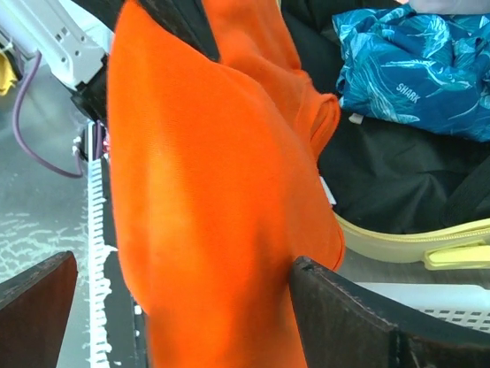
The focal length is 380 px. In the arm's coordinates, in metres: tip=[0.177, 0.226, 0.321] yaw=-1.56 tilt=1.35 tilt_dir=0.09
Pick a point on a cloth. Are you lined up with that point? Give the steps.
Cloth: pixel (223, 211)
Going straight down, the gripper lands at: (181, 263)
Gap right in the image ≈ 0.024 m
Gap up in the image ≈ 0.007 m
Image right, in the arm's axes = (cos(yaw), sin(yaw)) = (cos(-1.56), sin(-1.56)) = (0.011, -1.000)
Image up, in the arm's axes = (-sin(yaw), cos(yaw)) = (1.000, 0.011)
Move = gap right × image right + gap up × image up = 0.024 × (0.011, -1.000) + 0.007 × (1.000, 0.011) = (0.007, -0.024) m
New position = tip + move = (0.177, 0.226) + (0.007, -0.024) = (0.184, 0.202) m
Length of the move = √(0.007² + (-0.024)²) = 0.025 m
Lined up (within 0.02 m)? 0.025 ≥ 0.02, so no
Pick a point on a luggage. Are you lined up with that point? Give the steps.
Luggage: pixel (450, 201)
Going straight down, the gripper lands at: (181, 263)
Gap right in the image ≈ 0.182 m
Gap up in the image ≈ 0.123 m
Image right, in the arm's axes = (cos(yaw), sin(yaw)) = (cos(-1.56), sin(-1.56)) = (0.011, -1.000)
Image up, in the arm's axes = (-sin(yaw), cos(yaw)) = (1.000, 0.011)
Move = gap right × image right + gap up × image up = 0.182 × (0.011, -1.000) + 0.123 × (1.000, 0.011) = (0.125, -0.181) m
New position = tip + move = (0.177, 0.226) + (0.125, -0.181) = (0.302, 0.045) m
Length of the move = √(0.125² + (-0.181)²) = 0.220 m
Lined up (within 0.02 m)? 0.220 ≥ 0.02, so no
